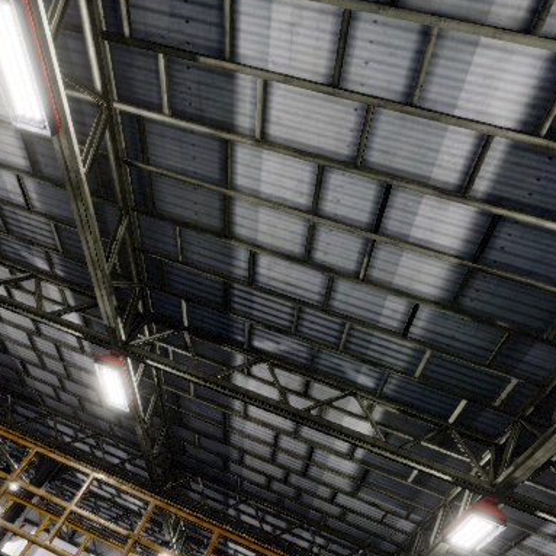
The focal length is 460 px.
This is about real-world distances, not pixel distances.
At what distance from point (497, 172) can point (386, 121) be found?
57.7 inches

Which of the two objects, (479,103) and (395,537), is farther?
(395,537)

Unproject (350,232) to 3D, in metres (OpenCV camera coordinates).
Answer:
(1.10, -0.67, 6.96)

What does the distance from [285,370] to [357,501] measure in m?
5.58

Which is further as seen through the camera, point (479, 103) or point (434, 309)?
point (434, 309)

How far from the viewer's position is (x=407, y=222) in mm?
6485

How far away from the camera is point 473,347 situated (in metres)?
7.51

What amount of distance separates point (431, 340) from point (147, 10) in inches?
251

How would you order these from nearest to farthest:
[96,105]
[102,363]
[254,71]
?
[254,71] < [96,105] < [102,363]

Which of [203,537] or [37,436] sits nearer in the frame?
[37,436]

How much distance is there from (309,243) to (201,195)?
194 cm

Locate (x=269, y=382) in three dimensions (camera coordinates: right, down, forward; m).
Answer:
(-0.18, 2.34, 10.33)

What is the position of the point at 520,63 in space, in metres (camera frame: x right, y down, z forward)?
(2.51, -2.22, 4.79)

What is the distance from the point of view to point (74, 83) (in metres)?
6.17

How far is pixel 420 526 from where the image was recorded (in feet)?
39.6

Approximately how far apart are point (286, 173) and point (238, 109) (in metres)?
1.08

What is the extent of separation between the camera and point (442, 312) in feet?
23.9

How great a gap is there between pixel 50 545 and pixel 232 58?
670 centimetres

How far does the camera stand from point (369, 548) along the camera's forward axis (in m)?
14.1

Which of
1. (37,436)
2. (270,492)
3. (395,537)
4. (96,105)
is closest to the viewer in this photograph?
(96,105)

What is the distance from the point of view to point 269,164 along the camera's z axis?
22.0 feet

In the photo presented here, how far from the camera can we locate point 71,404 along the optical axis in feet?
51.6

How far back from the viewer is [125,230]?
8280 millimetres
